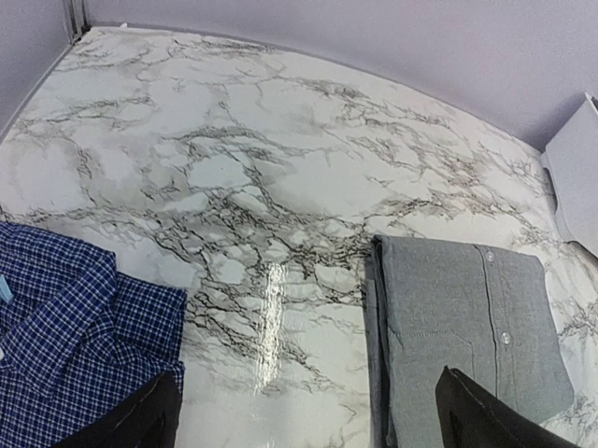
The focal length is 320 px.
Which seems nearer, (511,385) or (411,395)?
(411,395)

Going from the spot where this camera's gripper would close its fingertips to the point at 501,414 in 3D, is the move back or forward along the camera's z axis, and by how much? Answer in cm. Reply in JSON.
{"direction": "back", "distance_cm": 3.4}

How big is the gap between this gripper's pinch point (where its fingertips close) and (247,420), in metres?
0.146

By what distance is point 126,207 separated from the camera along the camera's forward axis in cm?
24.6

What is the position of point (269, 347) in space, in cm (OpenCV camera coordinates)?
(-2.7, 9.0, 23.1)

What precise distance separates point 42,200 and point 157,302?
0.538 ft

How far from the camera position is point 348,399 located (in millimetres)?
227

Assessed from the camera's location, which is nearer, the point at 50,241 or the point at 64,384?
the point at 64,384

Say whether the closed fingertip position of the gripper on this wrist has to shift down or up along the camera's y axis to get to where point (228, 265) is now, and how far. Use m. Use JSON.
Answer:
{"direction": "up", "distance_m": 0.024}

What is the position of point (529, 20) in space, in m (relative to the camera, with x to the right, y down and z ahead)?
(0.344, -0.323, 0.323)

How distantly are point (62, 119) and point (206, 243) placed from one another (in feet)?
0.753

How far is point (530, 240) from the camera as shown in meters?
0.383

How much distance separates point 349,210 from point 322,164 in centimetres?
5.8

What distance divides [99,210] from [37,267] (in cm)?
8.0

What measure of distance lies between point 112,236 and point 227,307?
0.378 ft

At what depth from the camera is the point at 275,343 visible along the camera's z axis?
234 millimetres

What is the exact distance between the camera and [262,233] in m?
0.272

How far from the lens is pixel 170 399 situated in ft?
0.287

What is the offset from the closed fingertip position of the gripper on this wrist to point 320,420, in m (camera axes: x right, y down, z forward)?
(0.011, 0.094, 0.121)

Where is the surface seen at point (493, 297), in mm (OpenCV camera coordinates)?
(191, 68, 275)

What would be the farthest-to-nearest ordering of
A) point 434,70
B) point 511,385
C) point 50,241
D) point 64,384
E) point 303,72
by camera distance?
point 434,70 > point 303,72 > point 511,385 > point 50,241 > point 64,384

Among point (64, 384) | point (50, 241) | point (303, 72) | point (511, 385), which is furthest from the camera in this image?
point (303, 72)

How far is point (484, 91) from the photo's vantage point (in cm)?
46.0

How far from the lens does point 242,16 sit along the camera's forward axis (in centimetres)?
38.7

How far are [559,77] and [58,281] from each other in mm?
738

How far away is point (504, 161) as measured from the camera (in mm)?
451

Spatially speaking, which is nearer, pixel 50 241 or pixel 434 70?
pixel 50 241
